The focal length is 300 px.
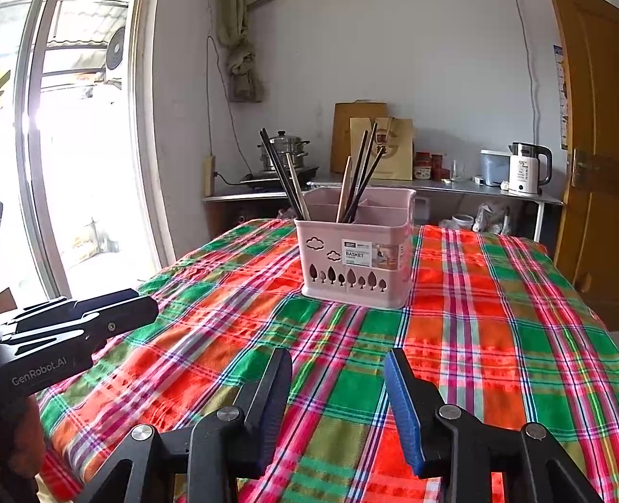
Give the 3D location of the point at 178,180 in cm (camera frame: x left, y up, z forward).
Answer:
(69.8, 38.7, 143.0)

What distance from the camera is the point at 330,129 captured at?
1699mm

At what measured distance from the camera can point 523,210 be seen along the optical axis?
130.6 cm

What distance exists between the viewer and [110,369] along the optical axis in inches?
10.95

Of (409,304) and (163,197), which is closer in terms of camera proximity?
(409,304)

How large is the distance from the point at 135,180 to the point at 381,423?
1.575 m

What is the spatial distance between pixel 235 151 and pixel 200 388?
5.777 ft

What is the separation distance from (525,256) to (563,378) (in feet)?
1.153

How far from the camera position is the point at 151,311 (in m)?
0.171

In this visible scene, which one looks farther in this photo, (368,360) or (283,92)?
(283,92)

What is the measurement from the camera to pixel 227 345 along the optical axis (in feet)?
1.052

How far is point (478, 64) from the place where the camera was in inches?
47.91

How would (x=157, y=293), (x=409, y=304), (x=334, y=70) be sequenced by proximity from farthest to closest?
1. (x=334, y=70)
2. (x=157, y=293)
3. (x=409, y=304)

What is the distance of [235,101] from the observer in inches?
67.29

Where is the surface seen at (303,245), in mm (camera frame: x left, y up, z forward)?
(8, 8, 395)

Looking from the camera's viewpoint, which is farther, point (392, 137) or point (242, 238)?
point (392, 137)

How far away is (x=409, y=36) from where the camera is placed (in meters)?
1.317

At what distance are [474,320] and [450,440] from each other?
0.296 meters

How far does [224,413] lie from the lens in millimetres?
72

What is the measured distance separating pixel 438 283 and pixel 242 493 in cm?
37.3

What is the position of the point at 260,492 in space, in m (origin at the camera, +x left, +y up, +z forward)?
(0.039, -0.165, 0.152)

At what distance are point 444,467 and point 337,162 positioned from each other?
5.752 feet

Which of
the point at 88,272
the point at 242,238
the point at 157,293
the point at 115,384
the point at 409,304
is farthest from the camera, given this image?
the point at 88,272
